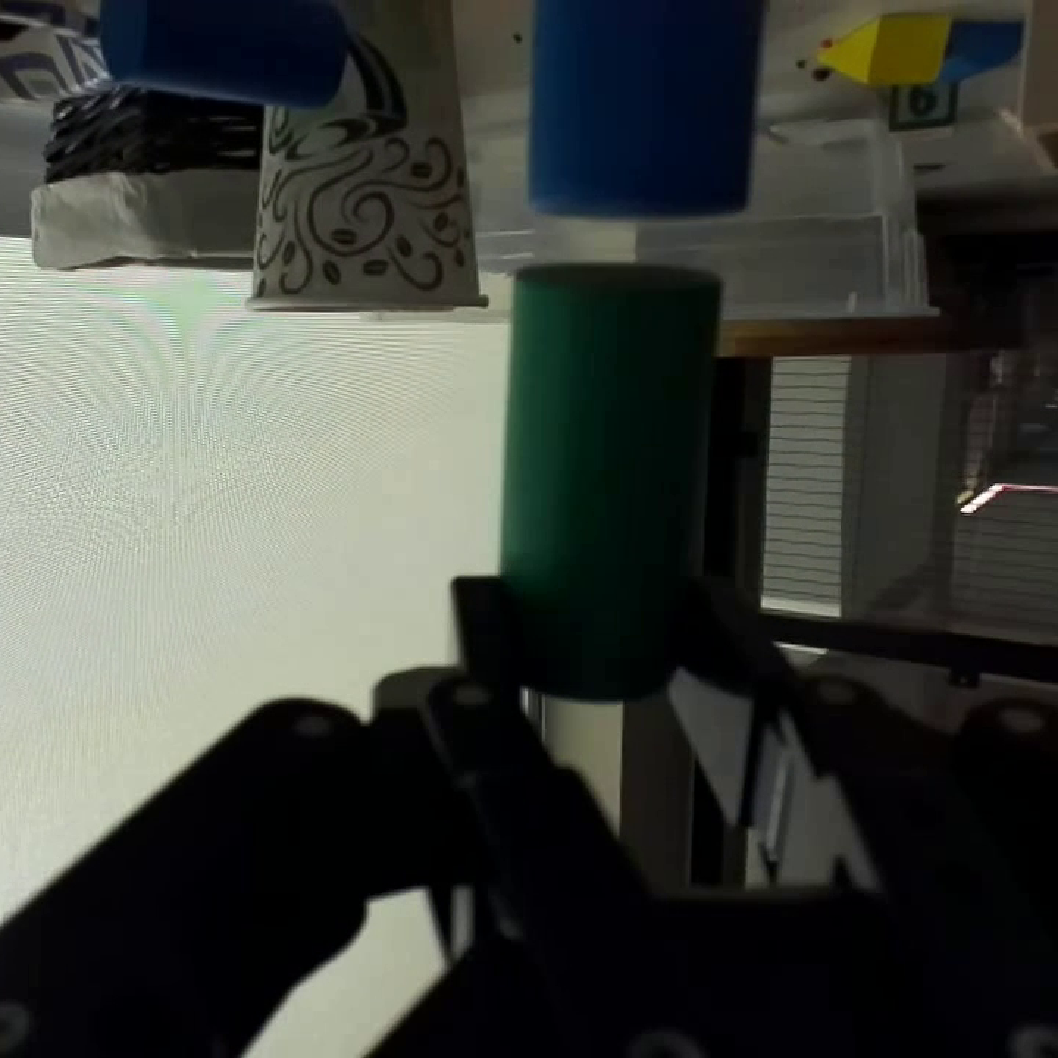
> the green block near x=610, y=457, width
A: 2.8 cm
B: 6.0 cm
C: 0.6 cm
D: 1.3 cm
A: 2.8 cm
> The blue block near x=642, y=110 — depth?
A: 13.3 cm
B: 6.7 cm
A: 13.3 cm
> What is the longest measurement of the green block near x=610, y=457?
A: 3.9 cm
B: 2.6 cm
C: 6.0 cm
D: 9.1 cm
C: 6.0 cm
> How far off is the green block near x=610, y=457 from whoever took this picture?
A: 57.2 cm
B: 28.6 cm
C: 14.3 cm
C: 14.3 cm
